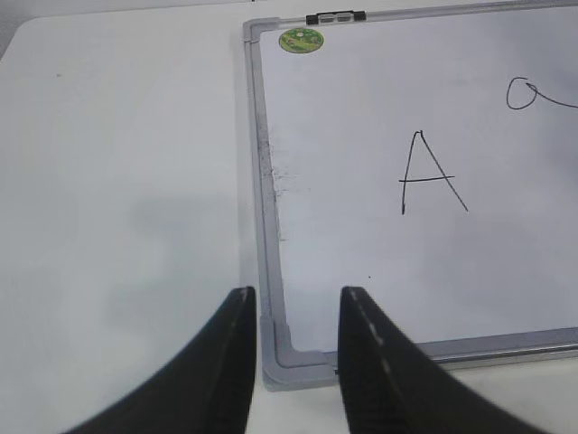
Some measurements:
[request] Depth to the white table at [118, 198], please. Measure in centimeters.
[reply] ~41cm
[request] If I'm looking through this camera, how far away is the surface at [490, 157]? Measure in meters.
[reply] ~0.42m
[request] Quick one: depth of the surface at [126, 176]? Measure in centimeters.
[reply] ~43cm
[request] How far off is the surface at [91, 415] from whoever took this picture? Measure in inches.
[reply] ~12in
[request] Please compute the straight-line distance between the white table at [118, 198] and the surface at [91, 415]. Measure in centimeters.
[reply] ~19cm
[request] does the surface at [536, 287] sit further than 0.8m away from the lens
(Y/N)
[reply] N
